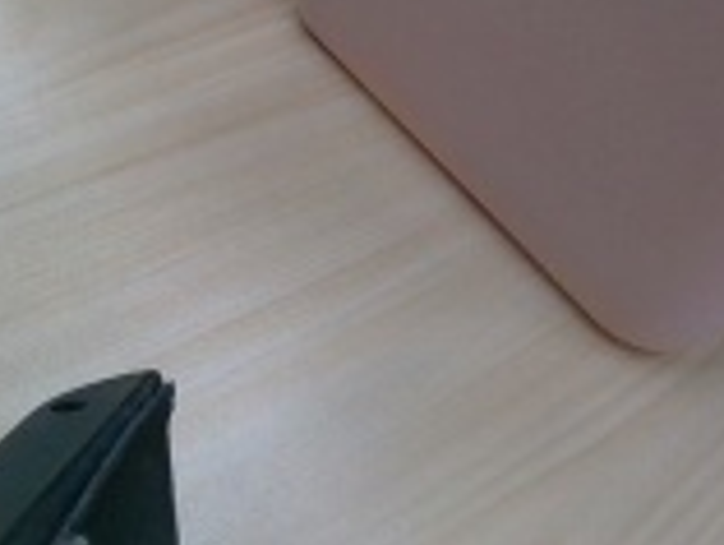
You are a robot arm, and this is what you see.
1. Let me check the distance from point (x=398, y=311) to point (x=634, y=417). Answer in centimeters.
6.0
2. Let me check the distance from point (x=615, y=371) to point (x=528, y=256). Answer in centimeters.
3.7
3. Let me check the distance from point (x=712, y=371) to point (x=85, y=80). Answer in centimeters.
16.5
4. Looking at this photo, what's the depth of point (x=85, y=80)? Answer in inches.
9.6
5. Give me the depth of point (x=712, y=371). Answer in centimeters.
24.1
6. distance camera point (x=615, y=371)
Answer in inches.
9.2
